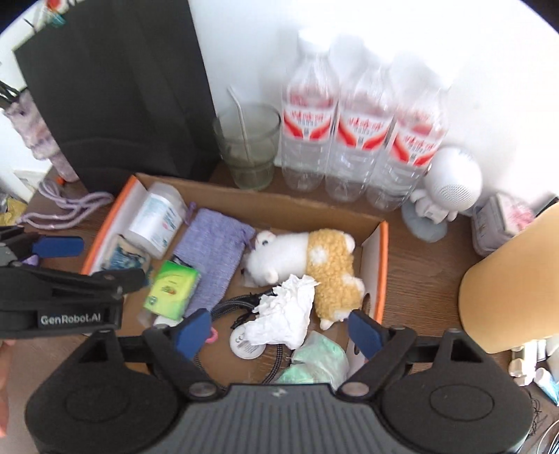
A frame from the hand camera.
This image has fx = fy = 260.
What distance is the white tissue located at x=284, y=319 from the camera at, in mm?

251 mm

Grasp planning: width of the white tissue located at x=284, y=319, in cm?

5 cm

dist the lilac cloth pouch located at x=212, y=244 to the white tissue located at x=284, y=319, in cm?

14 cm

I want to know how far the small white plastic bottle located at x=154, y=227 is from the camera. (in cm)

28 cm

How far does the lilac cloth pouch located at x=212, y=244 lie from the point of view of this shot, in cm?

32 cm

